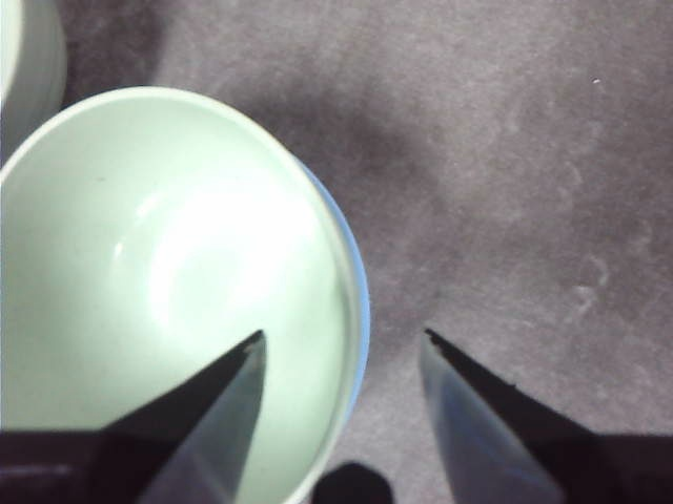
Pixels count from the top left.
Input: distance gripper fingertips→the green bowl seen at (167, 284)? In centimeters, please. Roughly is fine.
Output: 10
